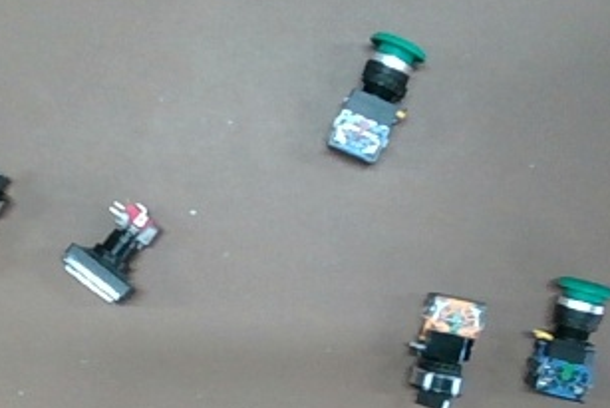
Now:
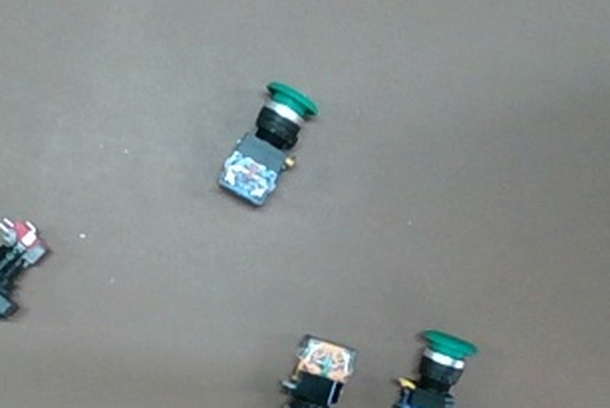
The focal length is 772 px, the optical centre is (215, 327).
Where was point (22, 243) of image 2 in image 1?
[135, 225]
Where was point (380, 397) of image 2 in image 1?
[514, 351]
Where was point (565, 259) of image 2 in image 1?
out of view
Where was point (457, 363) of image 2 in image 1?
[596, 308]
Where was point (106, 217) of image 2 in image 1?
[215, 191]
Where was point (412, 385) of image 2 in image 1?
[548, 335]
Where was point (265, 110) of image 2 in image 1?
[371, 63]
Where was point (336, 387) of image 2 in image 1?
[467, 344]
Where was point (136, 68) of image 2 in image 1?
[233, 36]
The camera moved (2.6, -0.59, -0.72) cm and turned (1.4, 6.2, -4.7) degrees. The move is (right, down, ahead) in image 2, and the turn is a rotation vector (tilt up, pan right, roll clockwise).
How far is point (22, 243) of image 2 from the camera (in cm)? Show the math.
Same point in image 1: (135, 225)
Lens distortion: small
Without the rotation = (135, 225) rotated by (-1.4, -6.2, 4.7) degrees = (58, 233)
Shift in x = 58 - 22 = 36 px
Pixels from centre = 58 - 215 = -157 px
Depth = (focal length × move right - pixels from centre × move ahead) / shift = (772 × 2.6 - (-157) × (-0.72)) / 36 = (2007.2 - 113.04) / 36 = 1894.16 / 36 = 52.6 cm
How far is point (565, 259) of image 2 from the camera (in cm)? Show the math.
Same point in image 1: out of view, so can't triangulate
Estimated depth ≈ 54.4 cm
